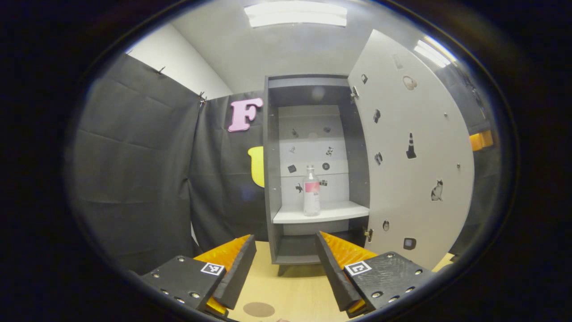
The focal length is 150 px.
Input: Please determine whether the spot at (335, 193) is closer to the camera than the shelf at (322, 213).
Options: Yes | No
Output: No
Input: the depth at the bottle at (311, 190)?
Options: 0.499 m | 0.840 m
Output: 0.499 m
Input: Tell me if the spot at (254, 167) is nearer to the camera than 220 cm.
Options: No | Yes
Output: Yes
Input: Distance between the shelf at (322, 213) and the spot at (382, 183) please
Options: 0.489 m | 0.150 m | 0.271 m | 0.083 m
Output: 0.271 m
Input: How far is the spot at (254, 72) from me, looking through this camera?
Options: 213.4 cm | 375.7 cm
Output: 213.4 cm
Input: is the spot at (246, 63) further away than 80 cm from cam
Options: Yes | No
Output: Yes
